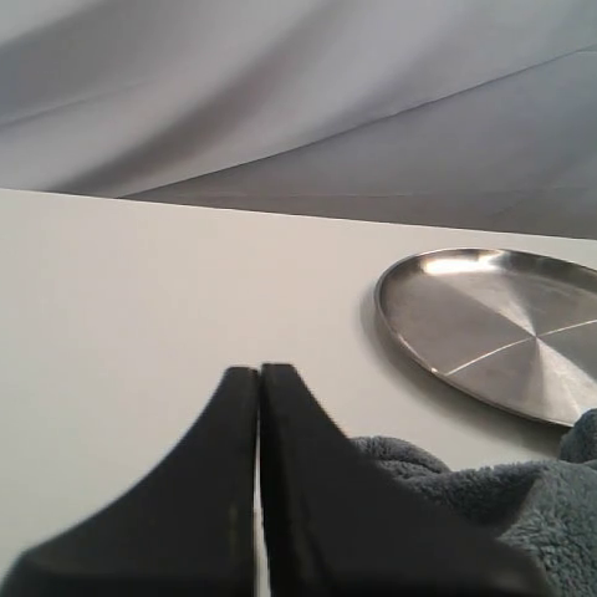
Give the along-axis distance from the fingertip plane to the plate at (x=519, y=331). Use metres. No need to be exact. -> About 0.35 m.
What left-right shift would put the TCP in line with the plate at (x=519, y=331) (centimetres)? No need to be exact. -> Estimate: 21 cm right.
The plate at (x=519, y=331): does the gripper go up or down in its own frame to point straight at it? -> Shift down.
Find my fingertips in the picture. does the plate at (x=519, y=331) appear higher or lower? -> In the picture, the plate at (x=519, y=331) appears higher than the fingertips.
